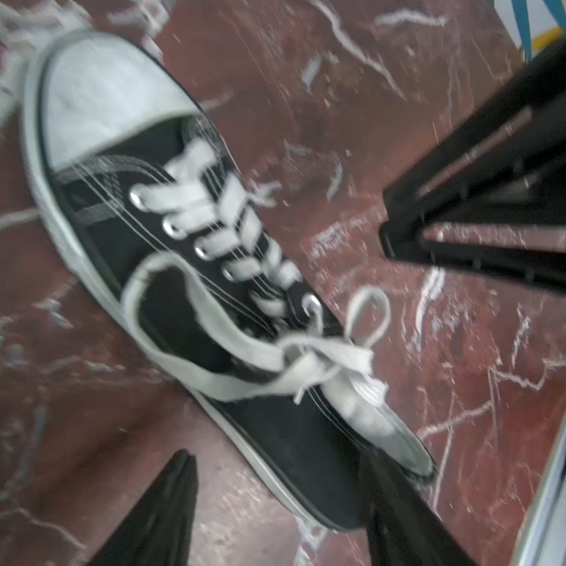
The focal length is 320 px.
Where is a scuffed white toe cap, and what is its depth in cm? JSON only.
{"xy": [110, 93], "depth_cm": 13.5}
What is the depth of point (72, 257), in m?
0.14
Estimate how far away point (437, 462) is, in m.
0.22
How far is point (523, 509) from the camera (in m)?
0.25
